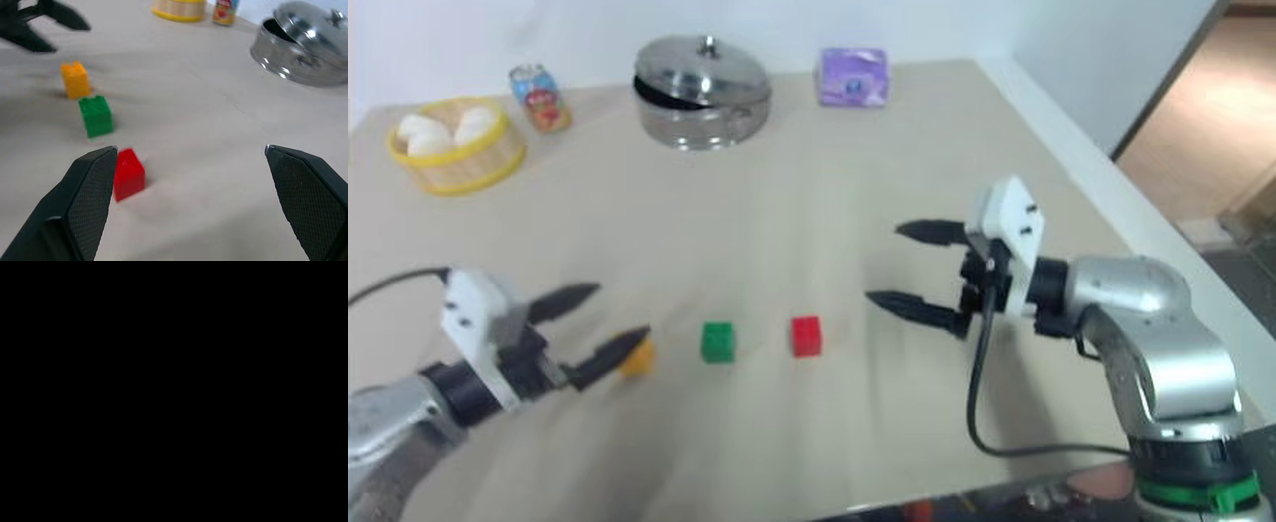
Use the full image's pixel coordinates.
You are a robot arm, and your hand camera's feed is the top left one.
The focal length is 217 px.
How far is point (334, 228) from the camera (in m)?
0.06
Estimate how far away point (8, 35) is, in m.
0.24
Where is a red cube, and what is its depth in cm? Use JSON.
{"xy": [128, 173], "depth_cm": 18.1}
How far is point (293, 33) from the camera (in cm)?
42.5
